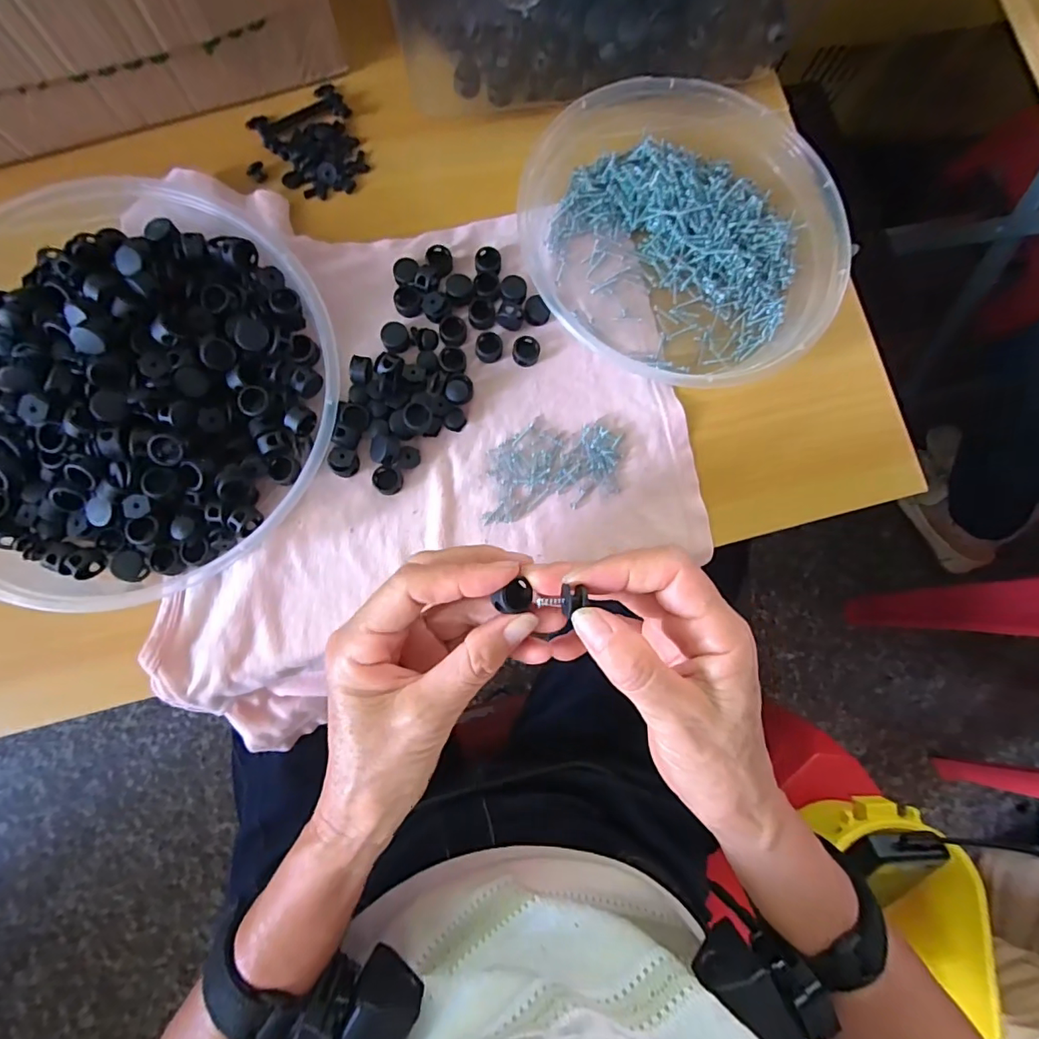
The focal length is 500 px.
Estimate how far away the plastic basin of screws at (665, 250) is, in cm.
31.9
